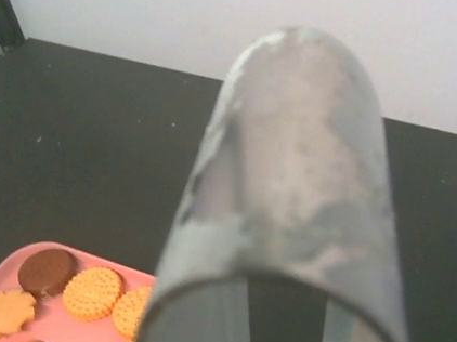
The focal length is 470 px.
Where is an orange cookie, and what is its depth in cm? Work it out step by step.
Pixel: (94, 286)
Opposite edges: (77, 319), (105, 269)
Span in pixels = sqrt((105 - 77)^2 + (319 - 269)^2) = 57 px
Real span ≈ 4.6 cm
Depth = focal length * real span / span in pixels = 470 * 4.6 / 57 = 37.9 cm
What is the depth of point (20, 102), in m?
0.608
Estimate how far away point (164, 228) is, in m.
0.449
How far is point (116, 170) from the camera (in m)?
0.510
